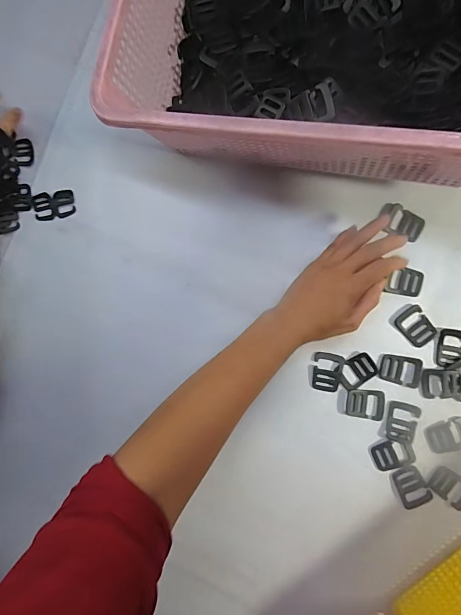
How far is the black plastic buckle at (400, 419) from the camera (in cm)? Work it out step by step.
Opposite edges: (406, 403), (398, 441)
Actual size ~ 4.4 cm
Apparent size = sqrt((406 - 398)**2 + (441 - 403)**2) = 39 px
Focal length ~ 370 px
Depth = focal length * actual size / apparent size = 370 * 4.4 / 39 = 41.7 cm
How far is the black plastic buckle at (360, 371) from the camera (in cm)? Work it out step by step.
Opposite edges: (341, 383), (373, 361)
Actual size ~ 4.5 cm
Apparent size = sqrt((373 - 341)**2 + (383 - 361)**2) = 39 px
Depth = focal length * actual size / apparent size = 370 * 4.5 / 39 = 42.7 cm
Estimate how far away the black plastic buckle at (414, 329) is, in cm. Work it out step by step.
Opposite edges: (400, 310), (429, 342)
Actual size ~ 4.9 cm
Apparent size = sqrt((429 - 400)**2 + (342 - 310)**2) = 43 px
Depth = focal length * actual size / apparent size = 370 * 4.9 / 43 = 42.2 cm
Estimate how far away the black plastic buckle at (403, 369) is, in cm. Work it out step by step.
Opposite edges: (378, 363), (422, 371)
Actual size ~ 5.0 cm
Apparent size = sqrt((422 - 378)**2 + (371 - 363)**2) = 45 px
Depth = focal length * actual size / apparent size = 370 * 5.0 / 45 = 41.1 cm
